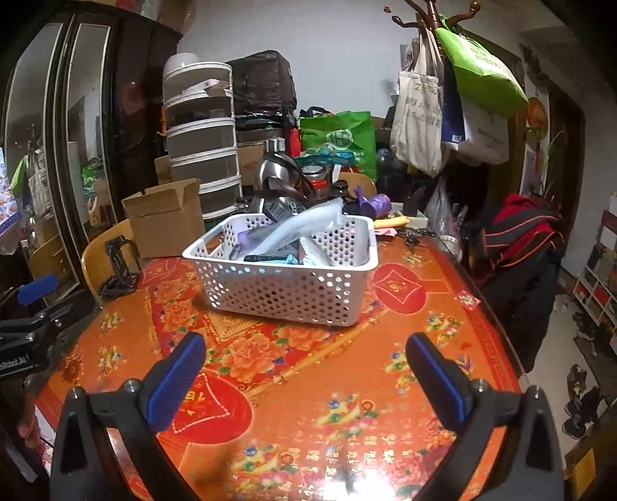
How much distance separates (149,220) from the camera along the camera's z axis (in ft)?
1.81

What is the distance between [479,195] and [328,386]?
1064 millimetres

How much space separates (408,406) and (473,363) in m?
0.13

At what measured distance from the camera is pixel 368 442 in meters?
0.20

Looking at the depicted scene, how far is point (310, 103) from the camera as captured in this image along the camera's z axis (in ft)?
3.99

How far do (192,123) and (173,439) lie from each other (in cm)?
74.4

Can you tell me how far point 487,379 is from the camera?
9.47 inches

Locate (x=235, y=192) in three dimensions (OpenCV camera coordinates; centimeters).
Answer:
(-23.6, -24.2, 74.1)

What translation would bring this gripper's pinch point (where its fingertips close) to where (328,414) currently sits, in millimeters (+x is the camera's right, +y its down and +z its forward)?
(27, 145, 115)

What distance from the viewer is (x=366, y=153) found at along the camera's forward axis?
3.489ft

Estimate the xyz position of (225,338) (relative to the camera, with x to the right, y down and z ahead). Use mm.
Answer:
(-132, 121, 360)

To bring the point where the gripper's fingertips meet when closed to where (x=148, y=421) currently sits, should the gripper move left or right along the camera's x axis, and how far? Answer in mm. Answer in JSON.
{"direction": "left", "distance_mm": 53}

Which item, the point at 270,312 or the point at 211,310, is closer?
the point at 270,312

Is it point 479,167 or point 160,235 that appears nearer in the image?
point 160,235

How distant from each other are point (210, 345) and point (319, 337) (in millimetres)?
177

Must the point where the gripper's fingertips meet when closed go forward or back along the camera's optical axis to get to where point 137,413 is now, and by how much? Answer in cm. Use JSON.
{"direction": "back", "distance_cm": 7.9}

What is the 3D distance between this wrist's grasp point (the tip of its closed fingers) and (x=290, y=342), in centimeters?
23.9

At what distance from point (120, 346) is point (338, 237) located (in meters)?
0.49

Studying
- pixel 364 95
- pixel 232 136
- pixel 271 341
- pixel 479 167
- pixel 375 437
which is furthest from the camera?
pixel 364 95

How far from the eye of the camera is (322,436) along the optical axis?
0.22 meters

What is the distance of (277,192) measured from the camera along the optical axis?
1.776 ft

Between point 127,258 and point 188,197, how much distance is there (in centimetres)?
33.2

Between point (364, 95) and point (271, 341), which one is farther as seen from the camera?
point (364, 95)

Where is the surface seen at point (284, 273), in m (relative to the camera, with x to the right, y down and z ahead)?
(-0.028, 0.011, 0.314)

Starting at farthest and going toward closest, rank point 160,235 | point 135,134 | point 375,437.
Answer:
point 135,134
point 160,235
point 375,437

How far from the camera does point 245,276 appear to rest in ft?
1.09

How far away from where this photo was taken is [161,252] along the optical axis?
0.61 m
